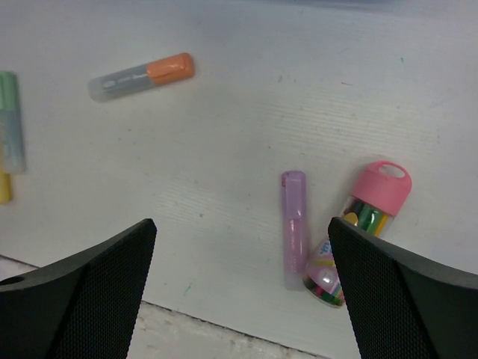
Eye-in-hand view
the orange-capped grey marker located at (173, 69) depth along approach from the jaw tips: 19.0 centimeters
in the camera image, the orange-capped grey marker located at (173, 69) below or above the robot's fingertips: Above
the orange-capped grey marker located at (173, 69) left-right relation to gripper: Left
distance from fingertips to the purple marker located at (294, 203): 13.9 centimeters
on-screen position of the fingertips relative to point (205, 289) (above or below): Above
